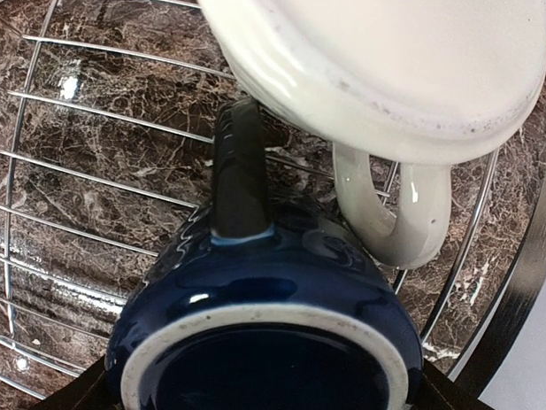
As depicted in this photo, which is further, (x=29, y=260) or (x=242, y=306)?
(x=29, y=260)

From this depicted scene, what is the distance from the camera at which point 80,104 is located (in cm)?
13.9

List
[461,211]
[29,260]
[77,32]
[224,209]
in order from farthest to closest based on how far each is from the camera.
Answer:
[461,211] → [29,260] → [77,32] → [224,209]

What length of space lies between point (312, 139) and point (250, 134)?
0.078 meters

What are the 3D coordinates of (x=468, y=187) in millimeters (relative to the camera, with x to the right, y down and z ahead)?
(139, -13, 185)

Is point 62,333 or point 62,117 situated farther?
point 62,333

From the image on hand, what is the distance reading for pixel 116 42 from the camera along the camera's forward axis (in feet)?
0.441

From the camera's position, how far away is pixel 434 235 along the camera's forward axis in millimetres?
72

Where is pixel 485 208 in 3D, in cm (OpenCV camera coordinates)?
(16.1, 0.3, 19.1)

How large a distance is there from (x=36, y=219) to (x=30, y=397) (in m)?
0.181

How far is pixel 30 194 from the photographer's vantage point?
0.470 ft

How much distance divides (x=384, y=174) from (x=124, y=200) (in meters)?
0.151

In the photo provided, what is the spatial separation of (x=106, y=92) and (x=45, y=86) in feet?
0.141

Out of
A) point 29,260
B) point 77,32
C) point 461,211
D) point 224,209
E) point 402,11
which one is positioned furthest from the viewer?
point 461,211

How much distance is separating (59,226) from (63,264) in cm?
2.5

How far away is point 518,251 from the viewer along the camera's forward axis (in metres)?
0.209

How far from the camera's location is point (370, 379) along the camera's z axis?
2.36 inches

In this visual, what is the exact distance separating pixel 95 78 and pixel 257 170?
0.126 m

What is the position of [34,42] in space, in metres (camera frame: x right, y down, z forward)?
(-0.142, -0.098, 0.124)

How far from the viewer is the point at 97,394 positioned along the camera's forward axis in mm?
59

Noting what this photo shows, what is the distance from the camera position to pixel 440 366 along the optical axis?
22.2 centimetres

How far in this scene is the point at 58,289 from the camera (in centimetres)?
15.8

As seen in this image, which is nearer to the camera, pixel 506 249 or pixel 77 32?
pixel 77 32
